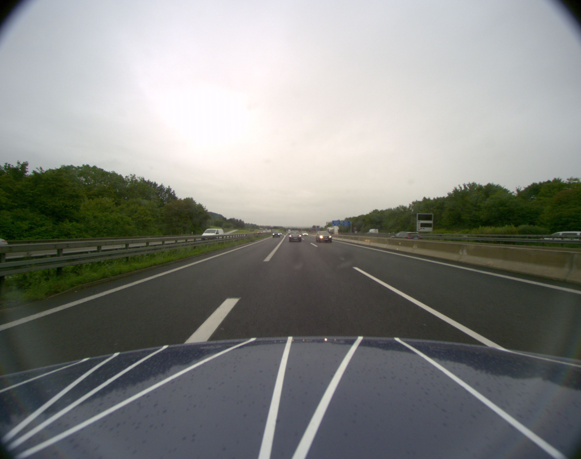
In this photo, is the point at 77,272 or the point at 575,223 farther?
the point at 575,223

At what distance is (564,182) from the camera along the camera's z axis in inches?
1673

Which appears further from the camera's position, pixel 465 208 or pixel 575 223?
pixel 465 208

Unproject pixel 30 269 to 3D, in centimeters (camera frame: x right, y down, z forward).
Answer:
(-687, 106, 548)

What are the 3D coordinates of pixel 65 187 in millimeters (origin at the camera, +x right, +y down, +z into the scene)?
(-25761, -4756, 23921)

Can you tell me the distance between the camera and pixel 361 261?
10750 mm

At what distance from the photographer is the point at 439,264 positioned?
30.7ft

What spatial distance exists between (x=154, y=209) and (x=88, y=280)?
5315cm

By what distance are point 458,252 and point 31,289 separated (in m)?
15.3

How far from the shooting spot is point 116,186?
54.0 meters

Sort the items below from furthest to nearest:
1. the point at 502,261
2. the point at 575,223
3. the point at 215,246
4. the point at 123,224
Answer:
the point at 575,223
the point at 123,224
the point at 215,246
the point at 502,261

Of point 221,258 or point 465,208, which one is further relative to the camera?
point 465,208

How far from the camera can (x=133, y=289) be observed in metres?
6.48

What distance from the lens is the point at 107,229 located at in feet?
88.6

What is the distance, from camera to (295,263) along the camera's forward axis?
1065 centimetres

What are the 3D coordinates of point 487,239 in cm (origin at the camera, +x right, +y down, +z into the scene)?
(2320, 116, 2437)

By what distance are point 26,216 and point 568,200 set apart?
76117 mm

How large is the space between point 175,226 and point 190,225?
5803mm

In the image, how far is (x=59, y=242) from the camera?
746 inches

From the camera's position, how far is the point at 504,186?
50.8 metres

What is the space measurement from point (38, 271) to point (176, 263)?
224 inches

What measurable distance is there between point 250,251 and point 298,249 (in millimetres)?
4097

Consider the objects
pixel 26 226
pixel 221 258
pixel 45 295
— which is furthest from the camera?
pixel 26 226
